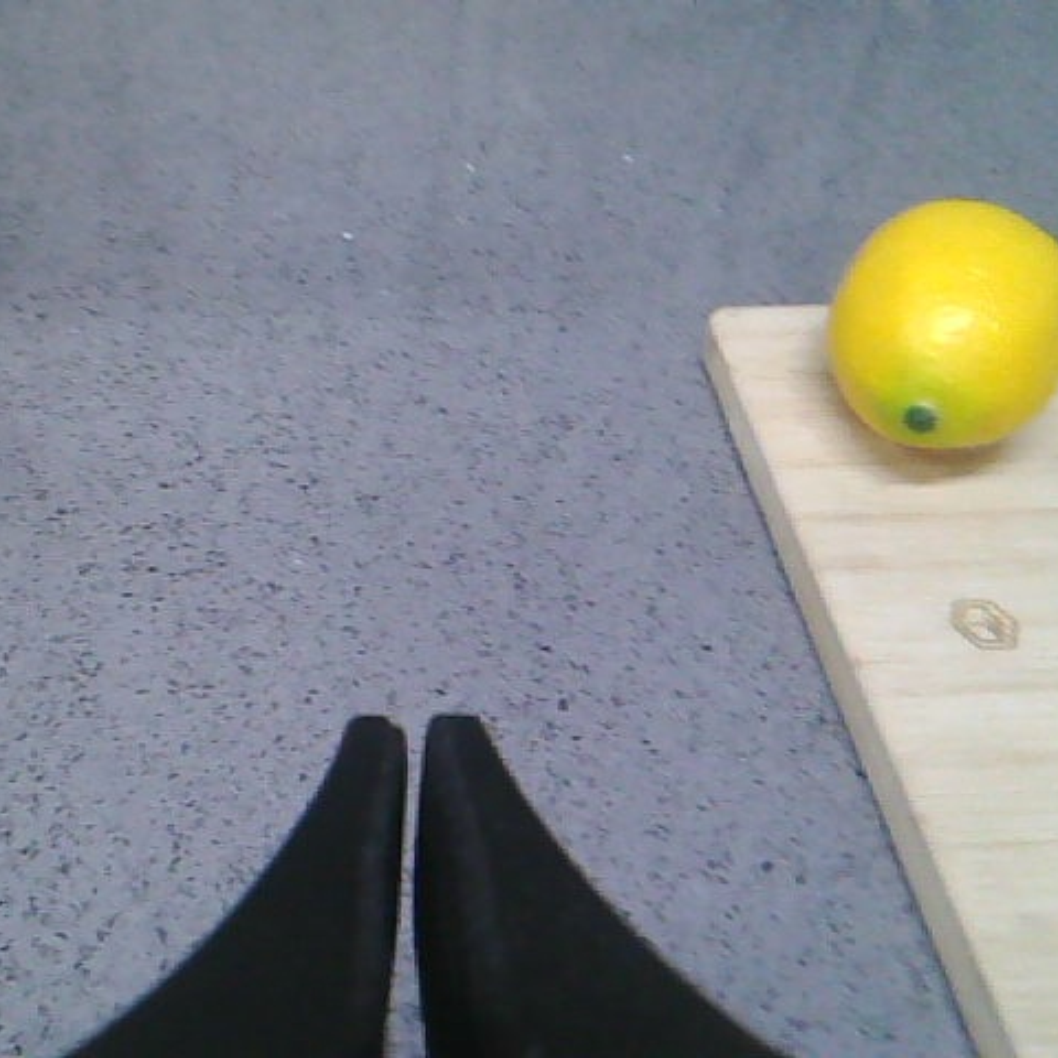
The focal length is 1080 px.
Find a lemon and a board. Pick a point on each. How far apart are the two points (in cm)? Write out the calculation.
Lemon: pixel (951, 331), depth ≈ 29.6 cm
Board: pixel (955, 574), depth ≈ 30.6 cm
Gap across the image ≈ 6.7 cm
Depth gap = 30.6 - 29.6 = 1.0 cm
Distance = √(gap across the image² + depth gap²) = √(6.7² + 1.0²) = 6.8 cm
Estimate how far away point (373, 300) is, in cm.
41.3
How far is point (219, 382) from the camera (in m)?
0.38
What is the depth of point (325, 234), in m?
0.44
